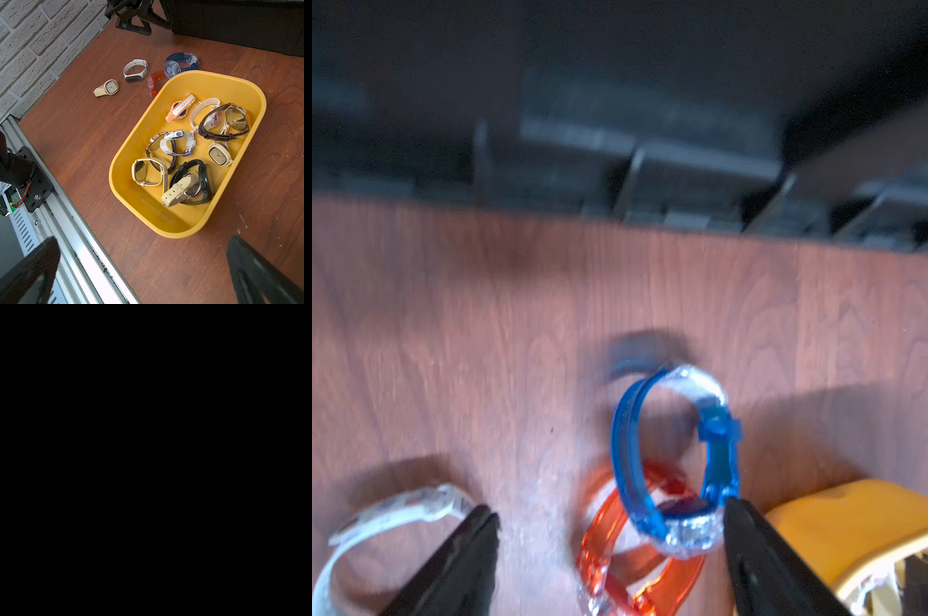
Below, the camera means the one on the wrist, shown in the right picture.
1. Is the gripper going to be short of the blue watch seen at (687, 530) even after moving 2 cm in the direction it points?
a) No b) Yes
b
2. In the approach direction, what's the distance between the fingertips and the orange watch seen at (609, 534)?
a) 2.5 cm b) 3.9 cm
b
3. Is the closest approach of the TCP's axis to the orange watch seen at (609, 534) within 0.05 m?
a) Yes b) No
b
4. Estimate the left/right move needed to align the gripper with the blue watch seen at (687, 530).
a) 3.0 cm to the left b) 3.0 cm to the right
b
